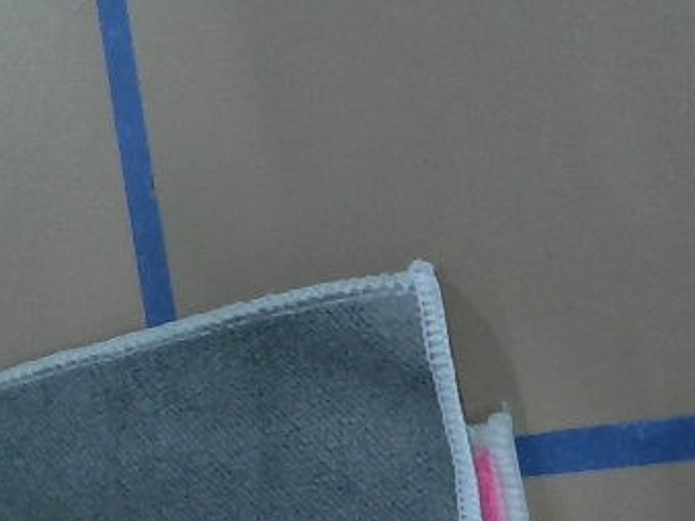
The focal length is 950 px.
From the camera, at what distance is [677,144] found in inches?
8.29

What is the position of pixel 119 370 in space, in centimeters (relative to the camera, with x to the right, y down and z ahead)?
(-6.4, 3.1, 27.6)

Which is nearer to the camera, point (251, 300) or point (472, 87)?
point (472, 87)

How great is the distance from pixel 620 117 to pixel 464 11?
0.157ft

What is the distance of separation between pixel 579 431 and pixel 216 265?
107 millimetres

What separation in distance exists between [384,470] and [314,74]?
10.4cm

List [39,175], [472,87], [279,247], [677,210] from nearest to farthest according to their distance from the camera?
1. [677,210]
2. [472,87]
3. [279,247]
4. [39,175]

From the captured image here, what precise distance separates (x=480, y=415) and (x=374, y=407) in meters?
0.03

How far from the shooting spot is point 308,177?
25.1 cm

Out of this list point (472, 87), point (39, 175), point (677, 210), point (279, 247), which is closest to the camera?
point (677, 210)

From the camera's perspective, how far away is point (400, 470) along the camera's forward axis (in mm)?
237

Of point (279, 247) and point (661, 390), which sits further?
point (279, 247)

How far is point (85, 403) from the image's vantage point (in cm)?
28.1

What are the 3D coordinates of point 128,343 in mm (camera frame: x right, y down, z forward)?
(-61, 23, 274)

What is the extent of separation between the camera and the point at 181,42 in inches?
10.55

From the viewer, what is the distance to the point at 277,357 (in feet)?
0.83

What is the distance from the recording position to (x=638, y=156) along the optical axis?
0.21m

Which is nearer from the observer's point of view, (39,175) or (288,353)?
(288,353)

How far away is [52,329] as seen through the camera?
0.944 ft

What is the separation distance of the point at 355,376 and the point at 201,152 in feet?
0.25

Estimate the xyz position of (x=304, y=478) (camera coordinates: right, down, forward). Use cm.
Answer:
(-1.1, 5.6, 24.9)

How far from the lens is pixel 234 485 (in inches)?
10.14
